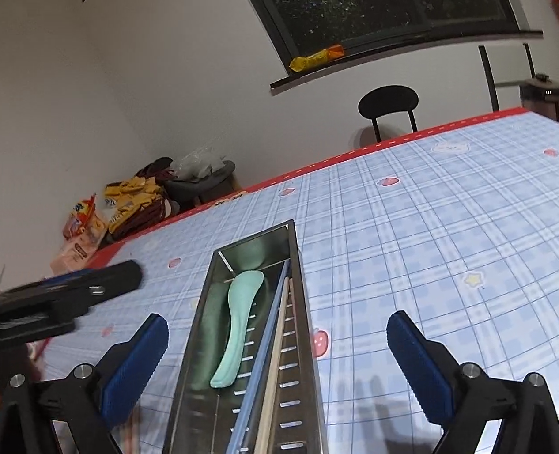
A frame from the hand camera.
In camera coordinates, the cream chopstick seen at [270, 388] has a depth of 0.170 meters.
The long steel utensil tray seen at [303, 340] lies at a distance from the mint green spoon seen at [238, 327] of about 0.094 meters.
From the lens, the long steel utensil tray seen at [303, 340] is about 0.151 meters away.
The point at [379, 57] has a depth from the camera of 0.967 meters.
